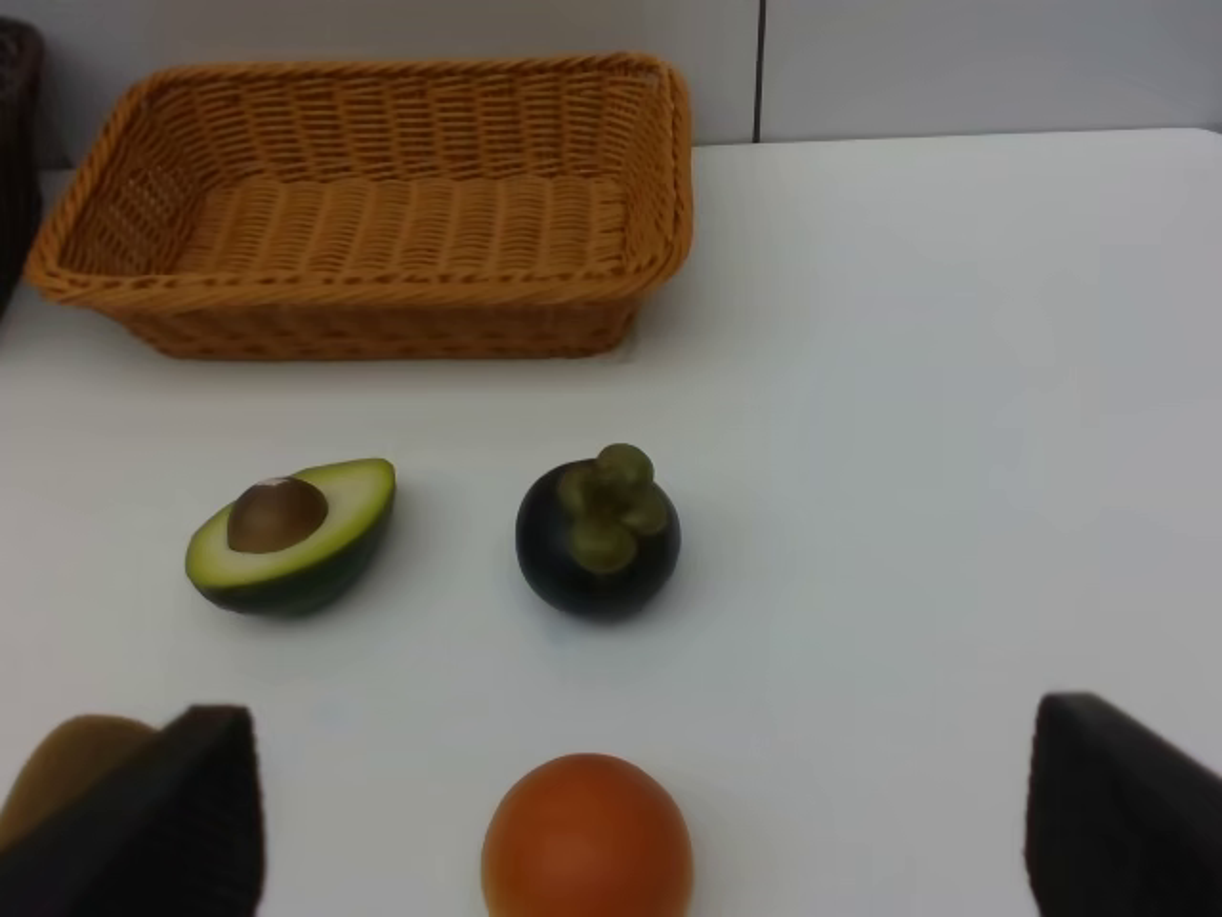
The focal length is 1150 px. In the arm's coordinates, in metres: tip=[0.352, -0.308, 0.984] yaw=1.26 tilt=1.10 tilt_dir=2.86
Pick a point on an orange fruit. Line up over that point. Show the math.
Orange fruit: at (583, 845)
Where the gripper would land: below the picture
Offset right in the picture: about -0.025 m
Offset up in the picture: about 0.079 m
Picture right, in the arm's axes = (cos(yaw), sin(yaw)) = (cos(1.26), sin(1.26)) = (0.306, 0.952)
Picture up, in the arm's axes = (-sin(yaw), cos(yaw)) = (-0.952, 0.306)
Move = offset right * picture right + offset up * picture up = -0.025 * (0.306, 0.952) + 0.079 * (-0.952, 0.306) = (-0.083, 0.000) m
Goal = tip + move = (0.352, -0.308) + (-0.083, 0.000) = (0.269, -0.308) m
Length of the move = sqrt((-0.083)^2 + 0.000^2) = 0.083 m
Lined up before moving (within 0.02 m)? 0.083 >= 0.02, so no
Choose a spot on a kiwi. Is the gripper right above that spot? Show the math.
Kiwi: at (60, 761)
Where the gripper would land: below the picture
Offset right in the picture: about -0.193 m
Offset up in the picture: about 0.116 m
Picture right, in the arm's axes = (cos(yaw), sin(yaw)) = (cos(1.26), sin(1.26)) = (0.306, 0.952)
Picture up, in the arm's axes = (-sin(yaw), cos(yaw)) = (-0.952, 0.306)
Move = offset right * picture right + offset up * picture up = -0.193 * (0.306, 0.952) + 0.116 * (-0.952, 0.306) = (-0.169, -0.148) m
Goal = tip + move = (0.352, -0.308) + (-0.169, -0.148) = (0.183, -0.456) m
Length of the move = sqrt((-0.169)^2 + (-0.148)^2) = 0.225 m
Lined up (within 0.02 m)? 0.225 >= 0.02, so no
